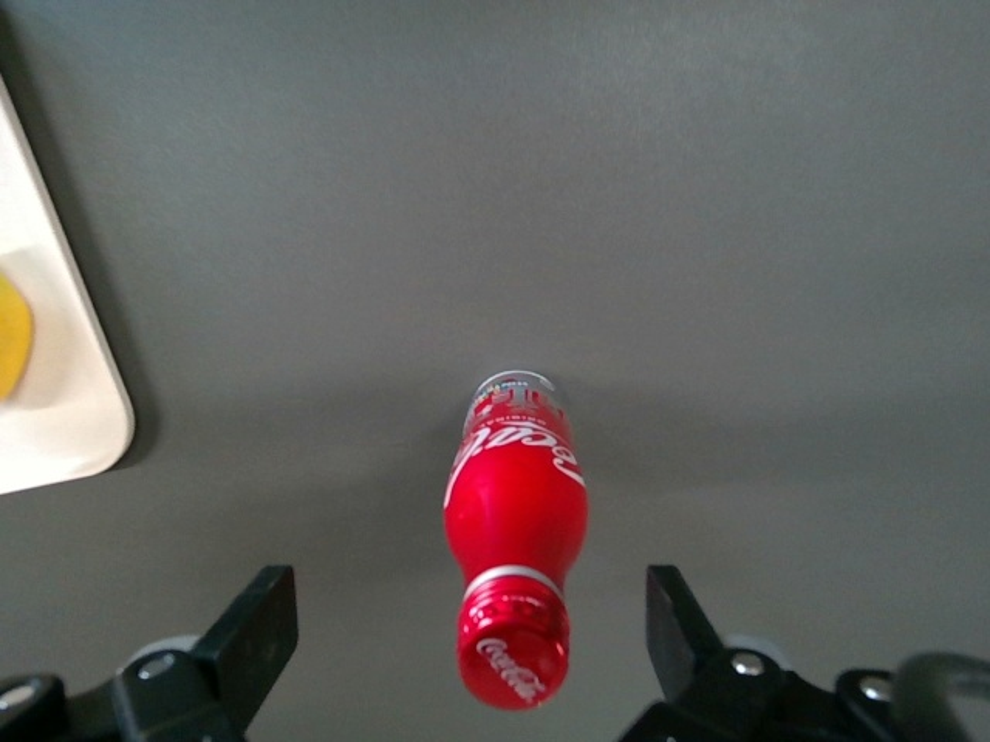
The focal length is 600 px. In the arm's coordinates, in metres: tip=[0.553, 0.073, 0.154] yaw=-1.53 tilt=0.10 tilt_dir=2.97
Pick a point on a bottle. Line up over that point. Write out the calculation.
Bottle: at (517, 510)
Spot straight below the gripper: (464, 576)
Gap right in the picture ≈ 0.014 m
Gap up in the picture ≈ 0.013 m
Picture right, in the arm's axes = (cos(yaw), sin(yaw)) = (cos(-1.53), sin(-1.53)) = (0.041, -0.999)
Picture up, in the arm's axes = (-sin(yaw), cos(yaw)) = (0.999, 0.041)
Move = gap right * picture right + gap up * picture up = 0.014 * (0.041, -0.999) + 0.013 * (0.999, 0.041) = (0.014, -0.013) m
Target = tip + move = (0.553, 0.073) + (0.014, -0.013) = (0.567, 0.060) m
Distance to move = sqrt(0.014^2 + (-0.013)^2) = 0.019 m
Already lined up (within 0.02 m)? 0.019 < 0.02, so yes
